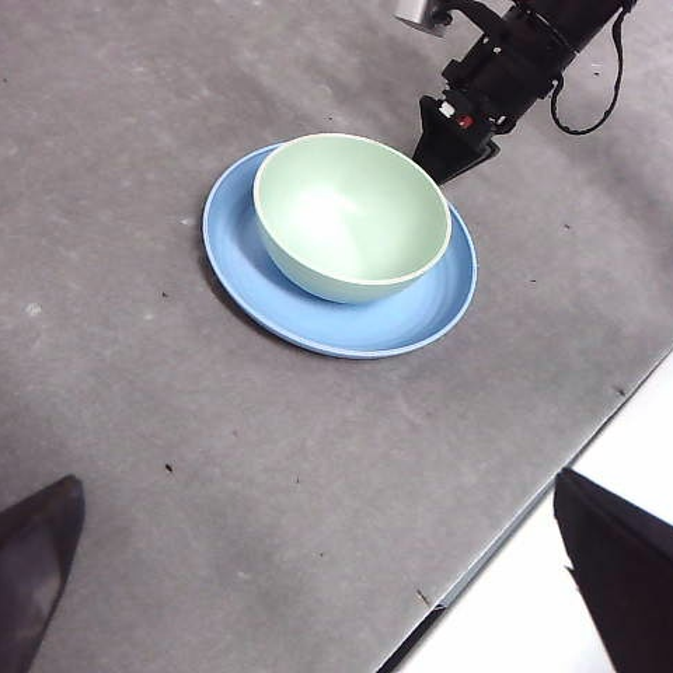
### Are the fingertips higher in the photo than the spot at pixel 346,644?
Yes

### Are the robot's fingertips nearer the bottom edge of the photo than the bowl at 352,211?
Yes

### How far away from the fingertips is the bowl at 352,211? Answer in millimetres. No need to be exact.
Roughly 383 mm

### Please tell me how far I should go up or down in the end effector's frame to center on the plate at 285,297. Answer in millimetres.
Down: 56 mm

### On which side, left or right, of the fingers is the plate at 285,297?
Left

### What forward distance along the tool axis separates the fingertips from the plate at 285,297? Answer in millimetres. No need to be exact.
Roughly 313 mm

